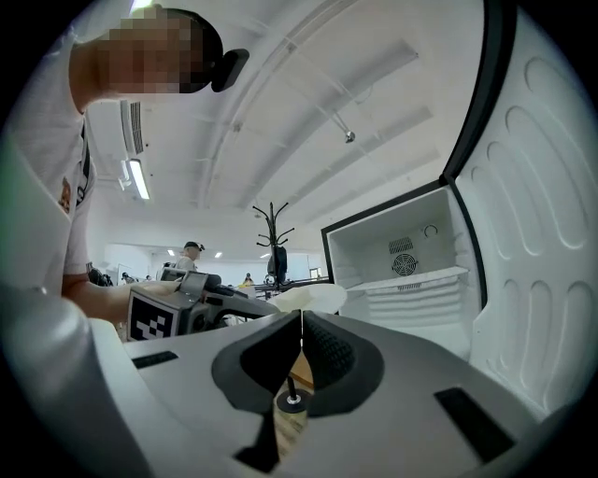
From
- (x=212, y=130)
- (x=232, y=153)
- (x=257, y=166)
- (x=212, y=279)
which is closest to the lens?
(x=212, y=279)

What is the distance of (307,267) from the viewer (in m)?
6.218

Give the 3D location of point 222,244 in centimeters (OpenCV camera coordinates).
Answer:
(-311.0, 8.3, 521.0)

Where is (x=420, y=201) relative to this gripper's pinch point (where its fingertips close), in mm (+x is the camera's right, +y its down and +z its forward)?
(355, -172, 224)

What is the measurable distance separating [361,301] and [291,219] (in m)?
5.782

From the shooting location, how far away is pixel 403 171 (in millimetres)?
3749

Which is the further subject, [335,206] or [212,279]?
[335,206]

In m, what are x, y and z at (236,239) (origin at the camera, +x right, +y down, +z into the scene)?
(-2.603, -0.105, 5.443)

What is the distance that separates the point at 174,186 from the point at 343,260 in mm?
4887

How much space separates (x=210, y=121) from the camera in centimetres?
195.8

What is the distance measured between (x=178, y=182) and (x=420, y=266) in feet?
16.421

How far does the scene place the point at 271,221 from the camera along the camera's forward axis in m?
1.410

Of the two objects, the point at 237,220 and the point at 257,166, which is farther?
the point at 237,220

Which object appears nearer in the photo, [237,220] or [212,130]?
[212,130]

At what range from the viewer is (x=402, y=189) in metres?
3.937

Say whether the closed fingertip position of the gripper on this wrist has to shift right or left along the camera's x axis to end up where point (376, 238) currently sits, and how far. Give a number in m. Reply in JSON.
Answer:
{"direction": "right", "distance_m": 0.340}

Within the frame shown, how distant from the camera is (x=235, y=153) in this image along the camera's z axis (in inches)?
115.34

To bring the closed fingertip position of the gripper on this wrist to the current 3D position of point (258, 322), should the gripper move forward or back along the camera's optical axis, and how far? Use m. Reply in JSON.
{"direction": "back", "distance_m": 0.023}

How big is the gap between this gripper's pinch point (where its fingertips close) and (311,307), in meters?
0.117

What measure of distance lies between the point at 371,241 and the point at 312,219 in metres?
5.863

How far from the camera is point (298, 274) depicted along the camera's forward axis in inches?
237.56

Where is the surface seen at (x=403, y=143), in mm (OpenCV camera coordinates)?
(2753, -2671, 2863)

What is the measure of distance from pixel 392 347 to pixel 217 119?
346.2 cm

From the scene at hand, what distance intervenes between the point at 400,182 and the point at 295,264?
509.5 centimetres

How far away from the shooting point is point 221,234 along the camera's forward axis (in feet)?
16.830

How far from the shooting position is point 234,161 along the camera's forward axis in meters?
3.152

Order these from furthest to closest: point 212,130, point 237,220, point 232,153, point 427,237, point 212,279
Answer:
point 237,220 → point 232,153 → point 212,130 → point 427,237 → point 212,279
